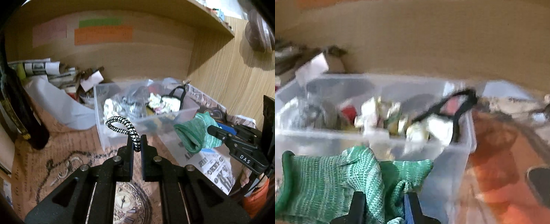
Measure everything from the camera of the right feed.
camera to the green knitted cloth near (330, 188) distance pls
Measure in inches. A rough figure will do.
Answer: 5
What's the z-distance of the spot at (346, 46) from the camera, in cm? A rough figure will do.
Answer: 43
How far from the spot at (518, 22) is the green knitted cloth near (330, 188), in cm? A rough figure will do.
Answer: 40
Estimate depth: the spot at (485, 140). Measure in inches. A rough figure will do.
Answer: 13
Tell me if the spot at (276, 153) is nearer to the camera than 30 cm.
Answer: Yes
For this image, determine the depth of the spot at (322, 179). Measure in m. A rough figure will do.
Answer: 0.12
